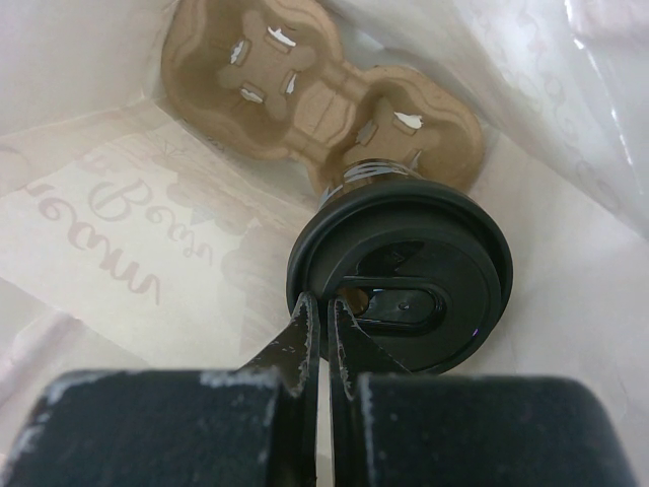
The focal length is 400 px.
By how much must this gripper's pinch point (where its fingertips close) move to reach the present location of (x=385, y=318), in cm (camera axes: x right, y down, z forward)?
(2.4, 0.8, 0.5)

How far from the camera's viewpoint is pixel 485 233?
0.478ft

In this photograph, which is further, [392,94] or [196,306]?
[392,94]

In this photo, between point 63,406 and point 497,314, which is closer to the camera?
point 63,406

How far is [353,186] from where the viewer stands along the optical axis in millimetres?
159

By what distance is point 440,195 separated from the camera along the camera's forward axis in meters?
0.139

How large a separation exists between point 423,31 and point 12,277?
264 millimetres

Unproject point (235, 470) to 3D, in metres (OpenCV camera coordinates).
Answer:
(-0.007, 0.017, 0.029)

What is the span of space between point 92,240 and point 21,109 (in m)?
0.065

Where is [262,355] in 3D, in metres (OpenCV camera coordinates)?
(-0.015, 0.024, 0.087)

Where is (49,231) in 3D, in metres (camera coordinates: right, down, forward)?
(-0.103, -0.006, 0.145)

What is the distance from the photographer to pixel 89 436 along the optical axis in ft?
0.100

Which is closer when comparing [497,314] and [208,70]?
[497,314]

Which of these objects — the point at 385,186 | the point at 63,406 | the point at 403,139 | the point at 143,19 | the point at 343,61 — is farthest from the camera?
the point at 403,139

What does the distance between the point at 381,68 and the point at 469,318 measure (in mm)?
199

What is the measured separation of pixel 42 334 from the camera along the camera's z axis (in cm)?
11.7

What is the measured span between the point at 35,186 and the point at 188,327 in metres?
0.084

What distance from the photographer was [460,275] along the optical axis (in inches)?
5.58

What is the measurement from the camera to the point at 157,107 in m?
0.276

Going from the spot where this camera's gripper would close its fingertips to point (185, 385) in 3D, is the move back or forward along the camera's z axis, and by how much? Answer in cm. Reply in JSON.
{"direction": "back", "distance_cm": 11.6}

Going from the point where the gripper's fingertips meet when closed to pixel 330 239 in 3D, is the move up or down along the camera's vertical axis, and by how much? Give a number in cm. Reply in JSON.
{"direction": "up", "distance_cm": 2.2}

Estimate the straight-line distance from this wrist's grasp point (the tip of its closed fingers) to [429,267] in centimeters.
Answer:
4.0

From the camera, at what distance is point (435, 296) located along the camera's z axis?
0.147 meters

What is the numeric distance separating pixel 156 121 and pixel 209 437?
271 mm

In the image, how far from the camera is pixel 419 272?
0.466 feet

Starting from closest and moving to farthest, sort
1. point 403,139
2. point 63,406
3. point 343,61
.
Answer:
point 63,406
point 343,61
point 403,139
